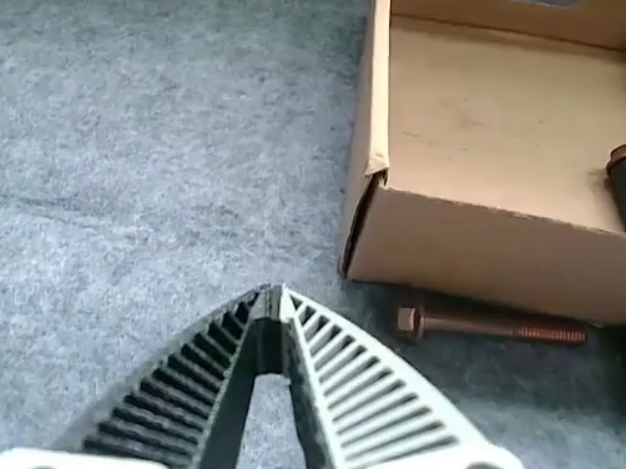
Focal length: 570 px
<question>Estimate the distance between the camera and the bolt at (488, 323). Reply in plain English.</question>
<answer>Somewhere near 8 inches.</answer>
<question>Estimate the distance between the camera and the surface at (218, 1). Reply in plain English.</question>
<answer>Somewhere near 11 inches.</answer>
<question>Estimate the distance between the camera and the surface at (323, 34). Reply in plain English.</question>
<answer>Somewhere near 11 inches.</answer>
<question>Estimate the distance between the camera and the surface at (102, 425). Reply in plain English.</question>
<answer>Somewhere near 3 inches.</answer>
